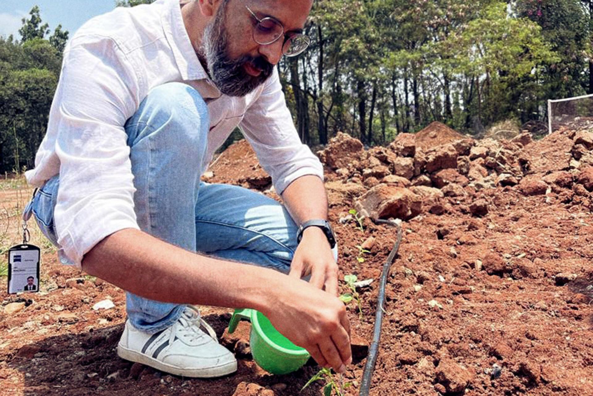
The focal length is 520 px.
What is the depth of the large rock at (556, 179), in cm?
393.8
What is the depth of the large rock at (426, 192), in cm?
407.4
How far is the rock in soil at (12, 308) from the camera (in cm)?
250.0
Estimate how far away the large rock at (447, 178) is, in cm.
442.6
